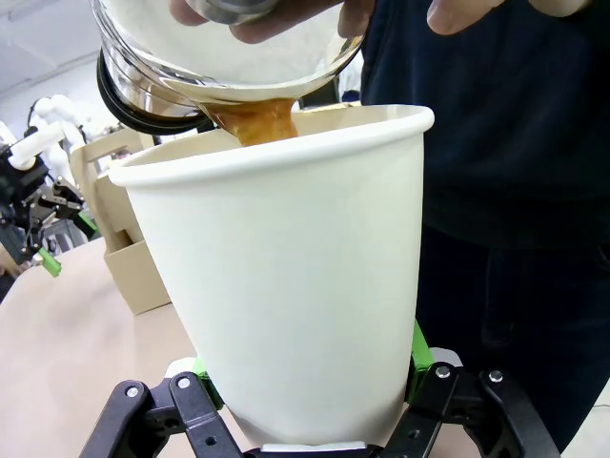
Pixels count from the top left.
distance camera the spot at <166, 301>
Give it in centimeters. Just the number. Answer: 42
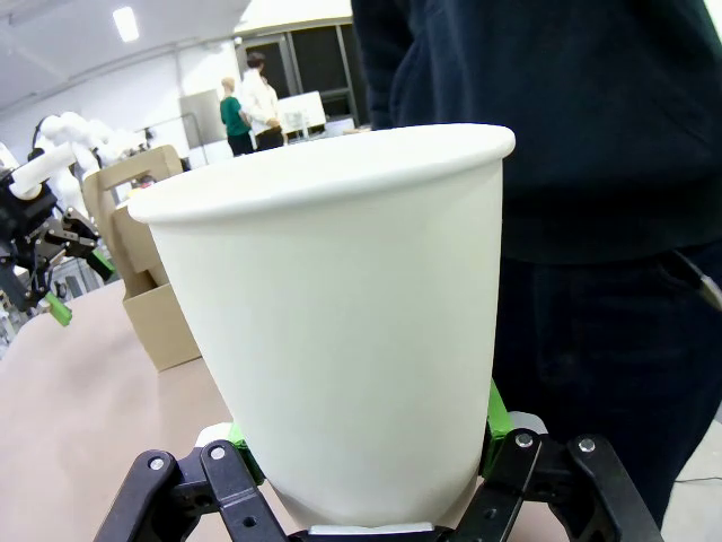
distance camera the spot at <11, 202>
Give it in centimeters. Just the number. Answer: 31
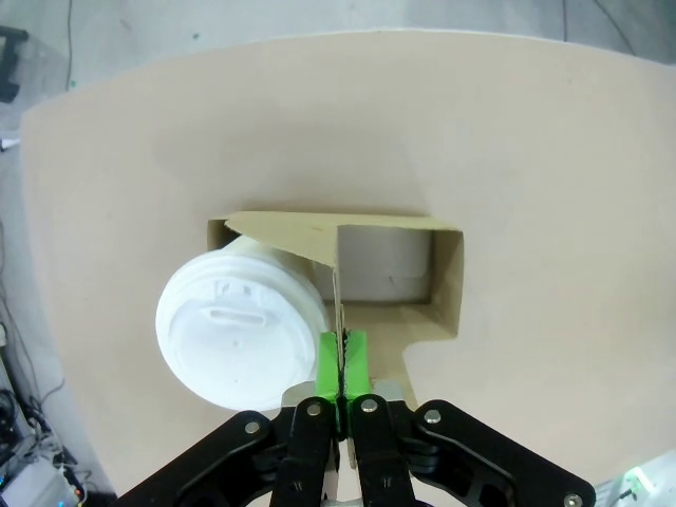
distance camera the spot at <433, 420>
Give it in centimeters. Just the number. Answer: 10
